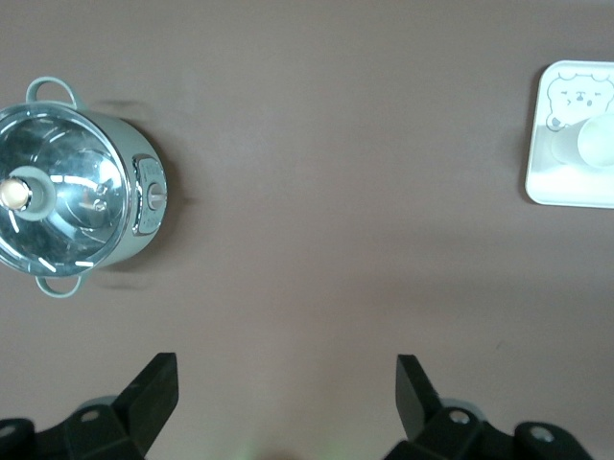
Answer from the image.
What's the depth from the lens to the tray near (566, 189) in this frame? 59.7 cm
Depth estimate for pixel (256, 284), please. 65.1 cm
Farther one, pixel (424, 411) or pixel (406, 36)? pixel (406, 36)
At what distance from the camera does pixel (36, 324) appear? 68.2 cm
